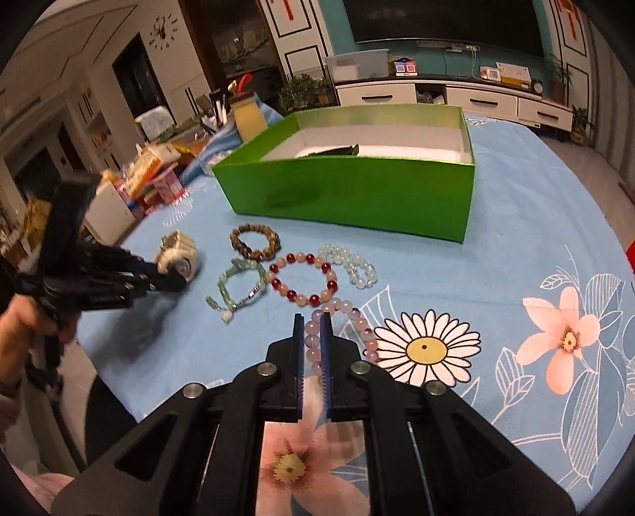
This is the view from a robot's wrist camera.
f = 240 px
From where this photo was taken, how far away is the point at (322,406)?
About 128mm.
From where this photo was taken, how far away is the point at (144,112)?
About 2678mm.
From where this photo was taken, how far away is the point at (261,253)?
About 230mm.
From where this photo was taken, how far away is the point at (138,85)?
About 2360mm.
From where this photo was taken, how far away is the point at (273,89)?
About 3210mm.
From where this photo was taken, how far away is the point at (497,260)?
About 160mm.
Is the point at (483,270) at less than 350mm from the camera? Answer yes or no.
Yes.
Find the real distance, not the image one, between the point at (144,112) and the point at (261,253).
About 4315mm.
